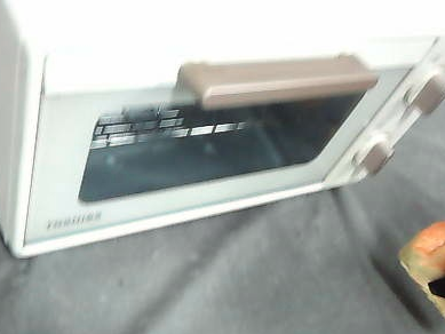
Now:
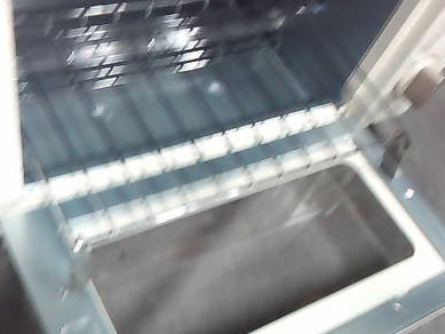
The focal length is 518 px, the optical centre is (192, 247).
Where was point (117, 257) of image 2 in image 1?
[116, 283]
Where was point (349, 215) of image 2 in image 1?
[314, 263]
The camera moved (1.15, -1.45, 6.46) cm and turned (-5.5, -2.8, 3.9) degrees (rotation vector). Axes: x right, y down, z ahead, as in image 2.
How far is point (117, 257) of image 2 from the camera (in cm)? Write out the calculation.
Match in image 1: (116, 283)
Lens distortion: small
Corrected for the turn = (116, 283) rotated by (5.5, 2.8, -3.9) degrees = (143, 237)
Disparity in x = 143 − 117 = 26 px
Pixels from centre = 143 − 192 = -49 px
Depth = (focal length × move right − pixels from centre × move ahead) / disparity = (518 × 1.15 − (-49) × 6.46) / 26 = (595.7 − (-316.54)) / 26 = 912.24 / 26 = 35.1 cm
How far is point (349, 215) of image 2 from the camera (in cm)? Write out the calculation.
Match in image 1: (314, 263)
Lens distortion: small
Corrected for the turn = (314, 263) rotated by (5.5, 2.8, -3.9) degrees = (340, 204)
Disparity in y = 204 − 215 = -11 px
Pixels from centre = 204 − 247 = -43 px
Depth = (focal length × move down − pixels from centre × move ahead) / disparity = (518 × (-1.45) − (-43) × 6.46) / (-11) = (-751.1 − (-277.78)) / (-11) = -473.32 / (-11) = 43.0 cm
